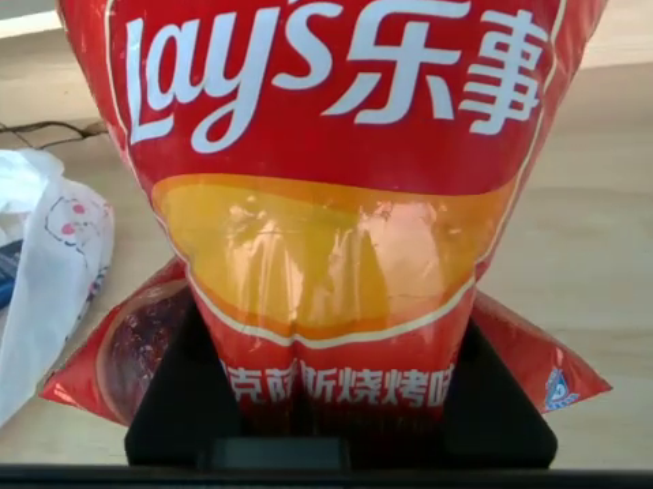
* **nearest pick (the spot at pixel column 558, row 322, the spot at pixel column 386, row 346):** the spot at pixel column 386, row 346
* **the spot at pixel column 280, row 357 observed depth:** 2.5 inches
* **distance the spot at pixel column 558, row 322 to the spot at pixel column 415, row 363:** 10.3 inches
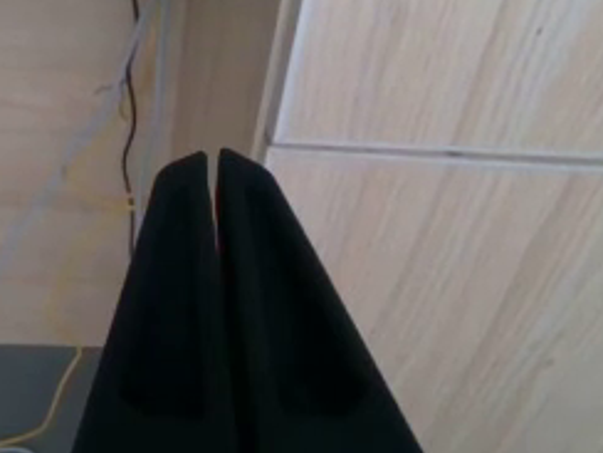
* **nearest pick (the spot at pixel column 512, row 246, the spot at pixel column 70, row 196):** the spot at pixel column 512, row 246
* **the spot at pixel column 43, row 189 observed depth:** 39.7 inches
* **distance the spot at pixel column 43, row 189 to the spot at pixel column 512, row 246:** 26.7 inches
